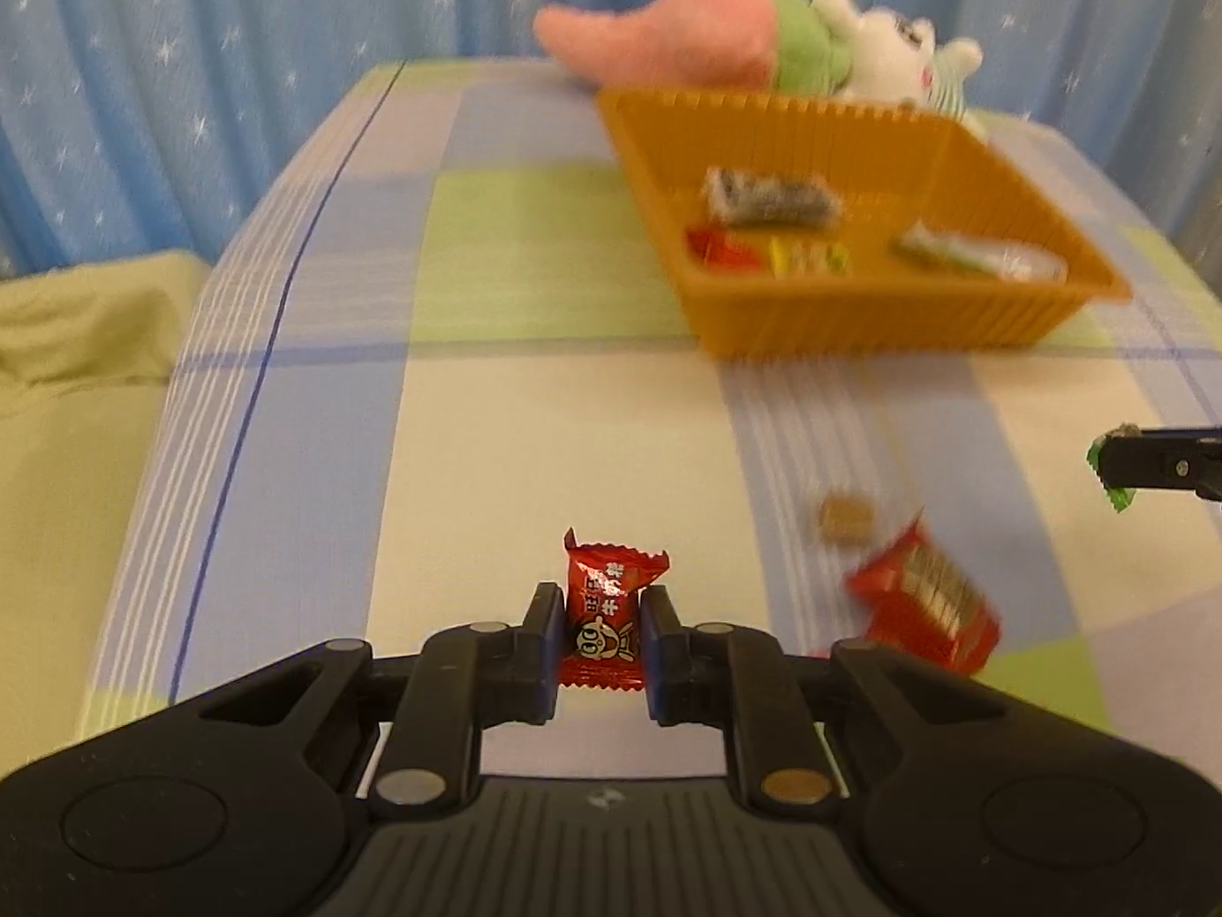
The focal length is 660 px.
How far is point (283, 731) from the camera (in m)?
0.066
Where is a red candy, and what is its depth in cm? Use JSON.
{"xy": [604, 574], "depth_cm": 15.4}
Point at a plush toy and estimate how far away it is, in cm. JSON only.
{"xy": [732, 28], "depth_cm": 38.1}
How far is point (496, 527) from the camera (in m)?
0.252
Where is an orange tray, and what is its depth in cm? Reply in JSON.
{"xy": [898, 168], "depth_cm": 41.1}
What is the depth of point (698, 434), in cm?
28.6
